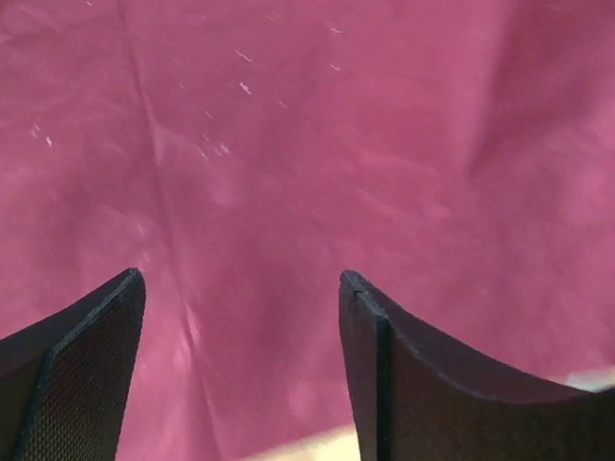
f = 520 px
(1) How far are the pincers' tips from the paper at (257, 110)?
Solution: approximately 0.152m
